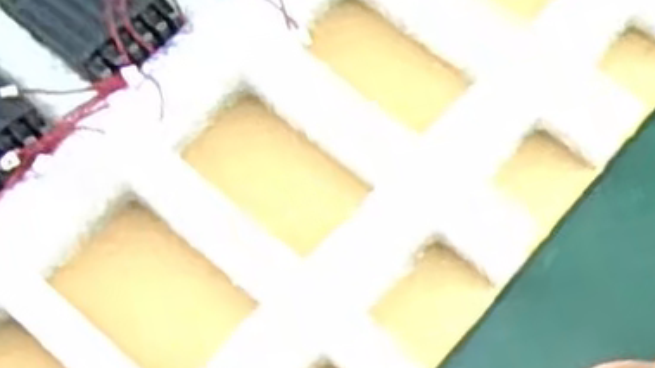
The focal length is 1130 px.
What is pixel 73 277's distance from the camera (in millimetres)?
241

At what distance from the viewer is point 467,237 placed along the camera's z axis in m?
0.236

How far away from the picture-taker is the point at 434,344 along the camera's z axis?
0.746 feet

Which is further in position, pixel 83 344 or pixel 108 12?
pixel 108 12

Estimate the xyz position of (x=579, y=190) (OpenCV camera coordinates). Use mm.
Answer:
(55, 2, 244)

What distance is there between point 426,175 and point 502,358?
41 millimetres

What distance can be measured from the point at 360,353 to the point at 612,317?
0.057 meters

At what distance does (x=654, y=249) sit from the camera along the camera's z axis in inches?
9.61

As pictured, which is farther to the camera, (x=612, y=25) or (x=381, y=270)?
(x=612, y=25)

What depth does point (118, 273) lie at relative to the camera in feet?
0.805

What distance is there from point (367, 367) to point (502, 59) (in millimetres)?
77

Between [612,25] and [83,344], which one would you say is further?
[612,25]

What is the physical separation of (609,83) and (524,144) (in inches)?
1.00

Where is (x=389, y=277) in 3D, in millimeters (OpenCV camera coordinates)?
(13, 19, 228)

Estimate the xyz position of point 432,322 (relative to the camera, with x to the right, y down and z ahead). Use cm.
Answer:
(2.1, 2.8, 22.9)

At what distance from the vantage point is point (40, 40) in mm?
245

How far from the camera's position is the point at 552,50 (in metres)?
0.253

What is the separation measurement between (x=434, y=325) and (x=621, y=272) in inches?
1.76

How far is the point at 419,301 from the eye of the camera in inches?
9.01

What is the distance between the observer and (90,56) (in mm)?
241
